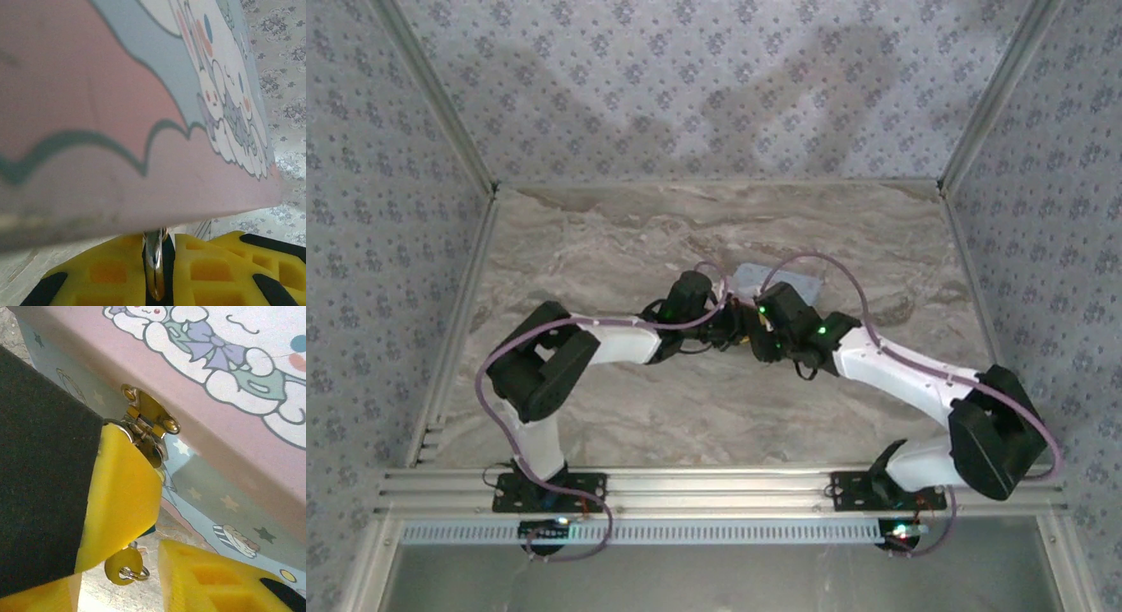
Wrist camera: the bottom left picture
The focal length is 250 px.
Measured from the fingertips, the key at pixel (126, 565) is 0.5 centimeters away.
